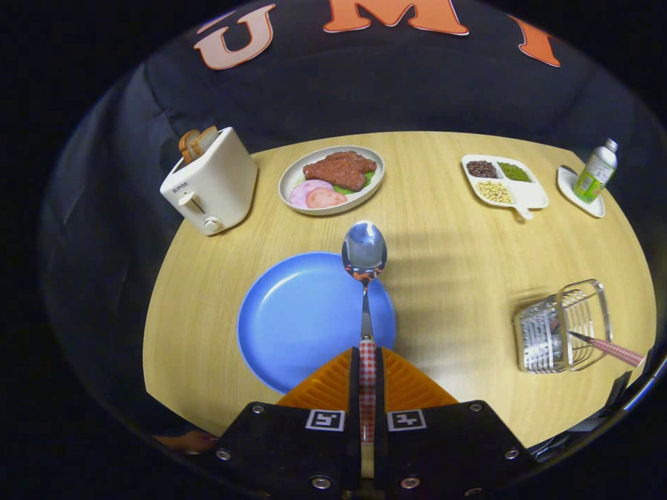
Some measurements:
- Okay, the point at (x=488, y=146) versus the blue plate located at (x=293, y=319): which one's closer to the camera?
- the blue plate located at (x=293, y=319)
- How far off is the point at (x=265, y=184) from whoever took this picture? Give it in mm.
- 477 millimetres
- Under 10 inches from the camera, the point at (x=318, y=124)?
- no
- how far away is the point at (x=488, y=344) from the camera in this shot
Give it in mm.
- 190 millimetres
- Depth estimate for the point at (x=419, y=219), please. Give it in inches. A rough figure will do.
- 12 inches
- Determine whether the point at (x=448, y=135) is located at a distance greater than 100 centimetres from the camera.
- no
